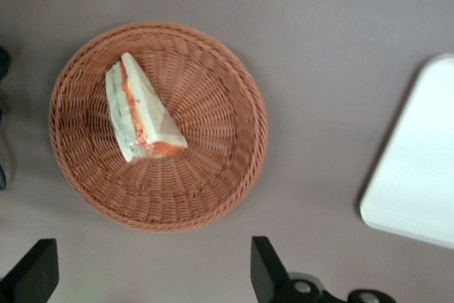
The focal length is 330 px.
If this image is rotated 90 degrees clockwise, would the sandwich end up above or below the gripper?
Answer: above
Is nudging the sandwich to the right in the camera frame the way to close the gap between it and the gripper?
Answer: yes
